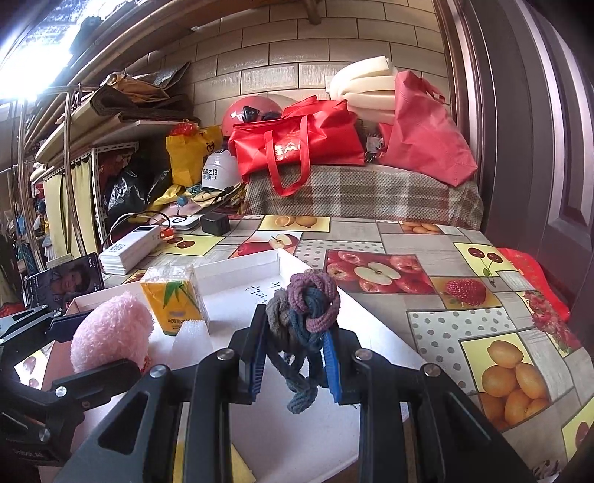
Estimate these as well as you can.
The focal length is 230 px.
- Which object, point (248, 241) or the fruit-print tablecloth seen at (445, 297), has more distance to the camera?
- point (248, 241)
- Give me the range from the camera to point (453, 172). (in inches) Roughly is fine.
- about 18in
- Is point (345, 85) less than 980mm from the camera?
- yep
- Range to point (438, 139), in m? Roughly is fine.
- about 0.47m
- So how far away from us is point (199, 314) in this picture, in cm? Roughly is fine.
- about 20cm
